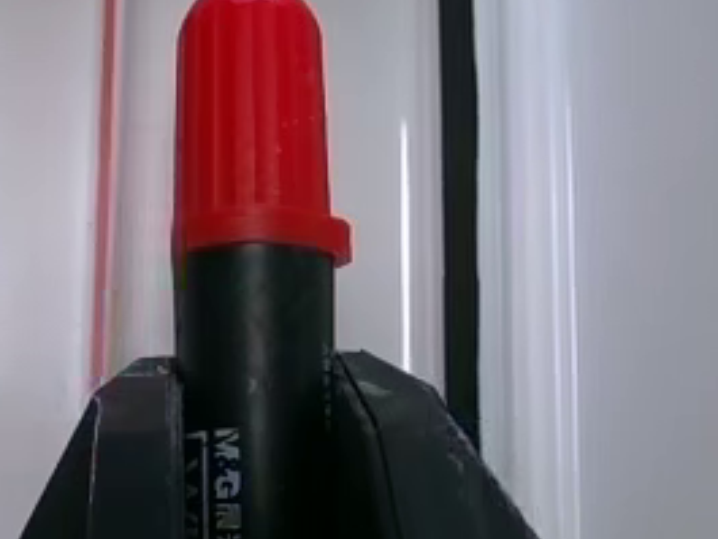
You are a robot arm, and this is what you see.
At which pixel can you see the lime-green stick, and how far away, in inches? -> I can't tell, because I don't see any lime-green stick.
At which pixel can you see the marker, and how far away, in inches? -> x=242, y=364, 4.4 inches
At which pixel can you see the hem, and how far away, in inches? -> I can't tell, because I don't see any hem.
